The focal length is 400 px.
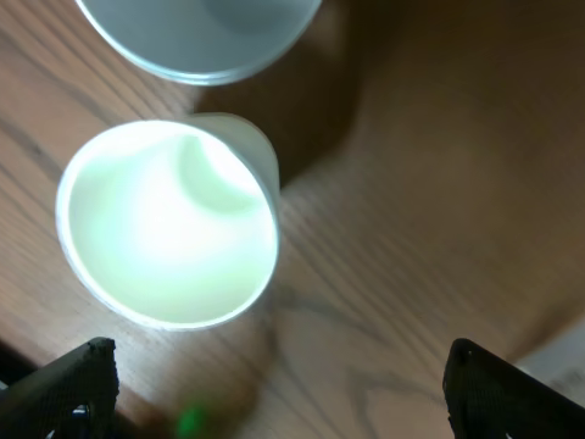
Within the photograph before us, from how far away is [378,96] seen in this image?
188 mm

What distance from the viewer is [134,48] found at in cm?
11.0

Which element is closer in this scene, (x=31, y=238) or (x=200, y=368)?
(x=31, y=238)

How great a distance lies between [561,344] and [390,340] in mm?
96

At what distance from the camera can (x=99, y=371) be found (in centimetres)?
8.7

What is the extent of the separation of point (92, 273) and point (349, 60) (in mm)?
142

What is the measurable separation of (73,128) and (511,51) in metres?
0.216

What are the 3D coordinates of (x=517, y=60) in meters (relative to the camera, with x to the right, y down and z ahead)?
(0.099, -0.070, 0.178)

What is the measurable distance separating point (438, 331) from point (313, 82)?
0.520 ft

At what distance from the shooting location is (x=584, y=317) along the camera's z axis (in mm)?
225

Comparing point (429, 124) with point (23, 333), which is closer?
point (429, 124)

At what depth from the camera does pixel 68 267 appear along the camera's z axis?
0.792 ft

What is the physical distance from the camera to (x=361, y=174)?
0.667 ft

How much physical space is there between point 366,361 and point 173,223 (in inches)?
5.81

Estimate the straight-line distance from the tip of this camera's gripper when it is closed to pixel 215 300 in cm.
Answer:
6.2

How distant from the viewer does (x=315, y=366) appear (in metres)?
0.255

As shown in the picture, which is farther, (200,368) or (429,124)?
(200,368)

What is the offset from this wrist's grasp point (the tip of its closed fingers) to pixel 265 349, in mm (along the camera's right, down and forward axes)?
(-12, 49, 159)

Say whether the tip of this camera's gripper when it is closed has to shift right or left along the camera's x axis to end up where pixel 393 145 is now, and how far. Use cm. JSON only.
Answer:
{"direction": "right", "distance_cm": 5.4}

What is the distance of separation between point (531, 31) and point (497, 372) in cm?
15.9

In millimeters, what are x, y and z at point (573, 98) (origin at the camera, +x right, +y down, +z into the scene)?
(125, -54, 182)

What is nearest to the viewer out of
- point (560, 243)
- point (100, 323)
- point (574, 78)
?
point (574, 78)

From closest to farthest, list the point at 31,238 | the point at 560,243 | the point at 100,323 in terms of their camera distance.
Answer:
1. the point at 560,243
2. the point at 31,238
3. the point at 100,323

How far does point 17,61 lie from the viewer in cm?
19.4

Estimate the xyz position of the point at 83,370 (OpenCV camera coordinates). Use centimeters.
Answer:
(-4.4, 3.1, 8.0)

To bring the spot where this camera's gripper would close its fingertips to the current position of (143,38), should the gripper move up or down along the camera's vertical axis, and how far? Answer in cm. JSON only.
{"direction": "up", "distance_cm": 8.8}

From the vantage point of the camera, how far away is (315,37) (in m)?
0.180
